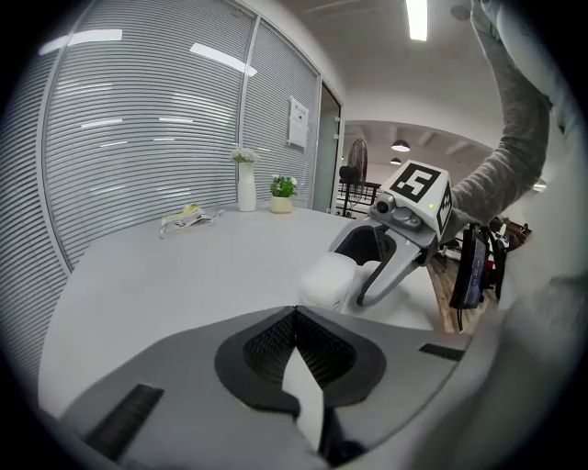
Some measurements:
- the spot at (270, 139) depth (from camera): 40.7 in.
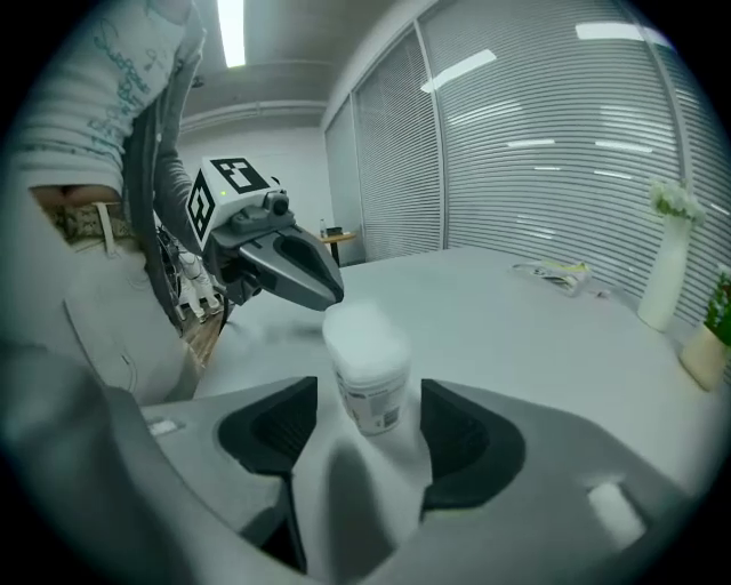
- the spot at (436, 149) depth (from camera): 32.4 in.
